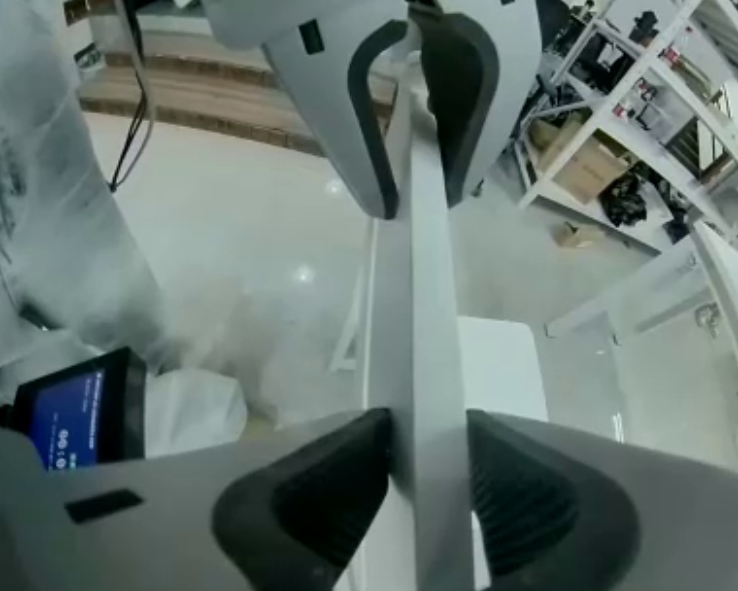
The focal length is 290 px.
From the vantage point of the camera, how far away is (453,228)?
1.299m

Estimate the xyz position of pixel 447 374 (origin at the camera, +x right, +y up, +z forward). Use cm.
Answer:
(2.8, -2.9, 10.3)

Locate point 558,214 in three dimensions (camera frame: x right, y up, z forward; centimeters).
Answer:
(119.5, 50.4, 156.0)

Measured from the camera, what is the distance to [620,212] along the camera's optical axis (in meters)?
1.305

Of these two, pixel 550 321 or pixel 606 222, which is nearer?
pixel 550 321

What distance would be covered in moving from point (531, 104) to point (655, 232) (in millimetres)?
1481

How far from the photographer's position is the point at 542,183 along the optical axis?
130.4 cm

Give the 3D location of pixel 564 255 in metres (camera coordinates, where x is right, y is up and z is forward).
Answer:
(1.091, 0.210, 1.399)

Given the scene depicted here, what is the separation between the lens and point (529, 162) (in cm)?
151.2

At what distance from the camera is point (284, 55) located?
7.6 cm

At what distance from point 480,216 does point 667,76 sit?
1110 mm

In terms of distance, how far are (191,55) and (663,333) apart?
10.746 feet

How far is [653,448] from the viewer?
38.24 inches

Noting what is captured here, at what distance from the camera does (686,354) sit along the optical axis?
4.252 ft

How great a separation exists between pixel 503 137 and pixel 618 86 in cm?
142.4

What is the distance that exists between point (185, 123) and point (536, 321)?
6.239ft

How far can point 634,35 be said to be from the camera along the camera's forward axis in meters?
0.716

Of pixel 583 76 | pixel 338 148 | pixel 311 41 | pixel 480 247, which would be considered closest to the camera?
pixel 311 41

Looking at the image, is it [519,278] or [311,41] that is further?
[519,278]

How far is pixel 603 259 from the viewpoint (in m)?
1.480

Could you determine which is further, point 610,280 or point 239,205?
point 610,280

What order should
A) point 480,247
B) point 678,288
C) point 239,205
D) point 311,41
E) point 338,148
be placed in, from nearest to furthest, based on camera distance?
point 311,41 → point 338,148 → point 239,205 → point 480,247 → point 678,288

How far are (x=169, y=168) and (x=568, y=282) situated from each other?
199.2cm
